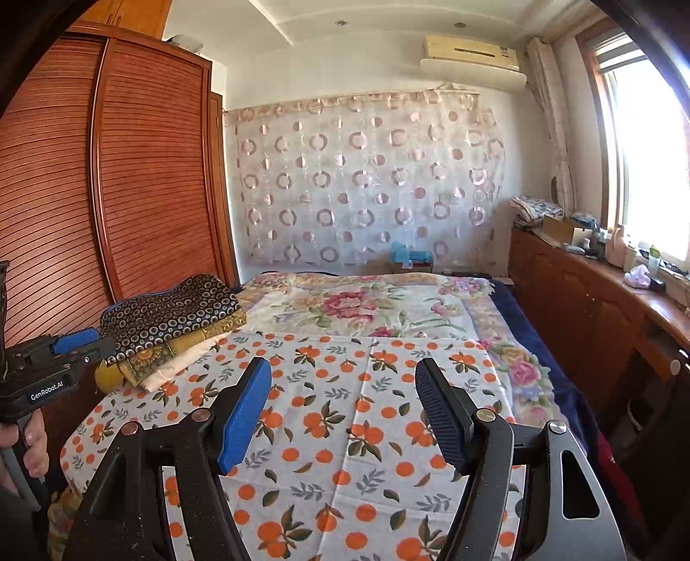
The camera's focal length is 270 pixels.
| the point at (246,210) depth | 2.073 meters. |
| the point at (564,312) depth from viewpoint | 1.114 meters. |
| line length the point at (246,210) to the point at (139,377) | 1.996 meters. |
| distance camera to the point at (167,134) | 0.787 meters. |
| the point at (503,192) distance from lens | 1.681 meters. |
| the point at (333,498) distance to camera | 0.208 meters. |
